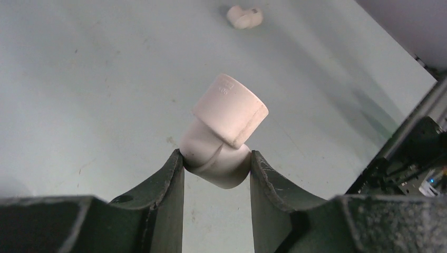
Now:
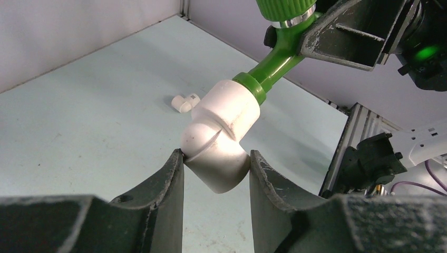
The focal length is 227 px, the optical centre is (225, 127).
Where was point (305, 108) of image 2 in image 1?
[384, 57]
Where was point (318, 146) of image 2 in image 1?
[387, 104]
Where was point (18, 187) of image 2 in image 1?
[56, 71]
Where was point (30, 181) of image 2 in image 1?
[68, 67]
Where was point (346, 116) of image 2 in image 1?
[435, 80]
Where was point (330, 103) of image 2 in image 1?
[417, 59]
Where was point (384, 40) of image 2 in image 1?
moved
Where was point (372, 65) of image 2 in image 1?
moved
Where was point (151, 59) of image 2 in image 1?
out of view
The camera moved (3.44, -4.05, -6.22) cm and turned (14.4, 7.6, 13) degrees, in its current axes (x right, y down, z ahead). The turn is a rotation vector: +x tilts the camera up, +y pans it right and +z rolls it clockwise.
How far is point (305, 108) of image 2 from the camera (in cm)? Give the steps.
Same point in image 1: (384, 57)
Lens distortion: small
Corrected for the turn = (384, 57) rotated by (-14.4, -7.6, -13) degrees = (325, 92)
Parallax in x = 325 - 305 = 20 px
Pixels from centre = 325 - 225 = 100 px
Depth = (focal length * move right - pixels from centre * move ahead) / parallax = (227 * 3.44 - 100 * (-6.22)) / 20 = (780.88 - (-622)) / 20 = 1402.88 / 20 = 70.1 cm
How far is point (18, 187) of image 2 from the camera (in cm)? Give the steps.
Same point in image 1: (56, 71)
Lens distortion: small
Corrected for the turn = (56, 71) rotated by (-14.4, -7.6, -13) degrees = (3, 173)
Parallax in x = 3 - 18 = -15 px
Pixels from centre = 3 - 225 = -222 px
Depth = (focal length * move right - pixels from centre * move ahead) / parallax = (227 * 3.44 - (-222) * (-6.22)) / (-15) = (780.88 - 1380.84) / (-15) = -599.96 / (-15) = 40.0 cm
